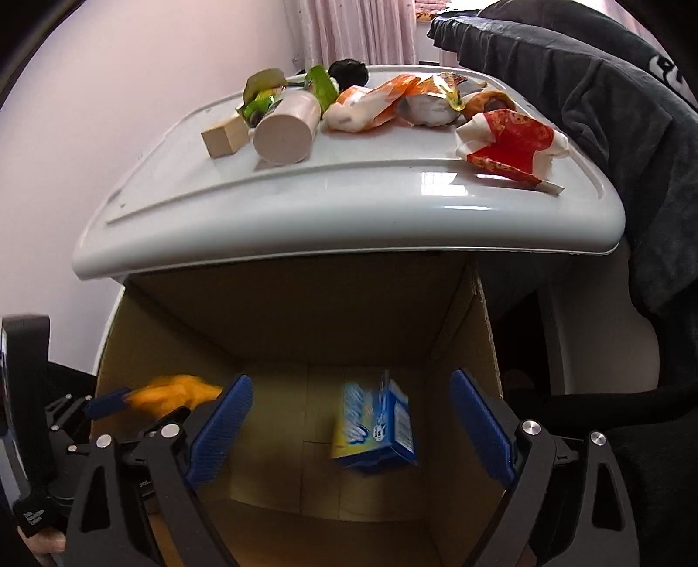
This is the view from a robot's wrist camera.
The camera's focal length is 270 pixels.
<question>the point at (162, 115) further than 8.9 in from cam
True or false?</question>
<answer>True.</answer>
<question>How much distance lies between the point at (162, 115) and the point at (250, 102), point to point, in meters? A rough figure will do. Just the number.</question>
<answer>0.66</answer>
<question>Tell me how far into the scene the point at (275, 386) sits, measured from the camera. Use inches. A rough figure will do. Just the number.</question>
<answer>17</answer>
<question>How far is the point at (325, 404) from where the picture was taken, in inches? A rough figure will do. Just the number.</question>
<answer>16</answer>
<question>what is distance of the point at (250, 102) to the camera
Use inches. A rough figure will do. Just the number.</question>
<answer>9</answer>
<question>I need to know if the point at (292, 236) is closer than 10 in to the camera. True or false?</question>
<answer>True.</answer>
